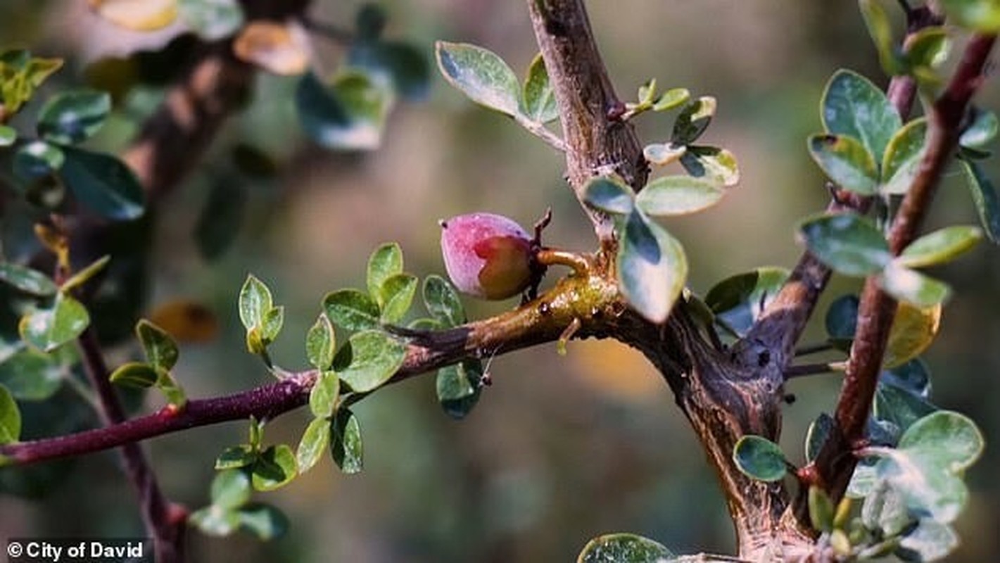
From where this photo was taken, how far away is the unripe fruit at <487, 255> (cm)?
Around 20cm

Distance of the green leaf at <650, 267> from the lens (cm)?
Around 18cm

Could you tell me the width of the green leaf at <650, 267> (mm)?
Around 6mm

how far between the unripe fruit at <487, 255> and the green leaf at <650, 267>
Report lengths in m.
Around 0.02m

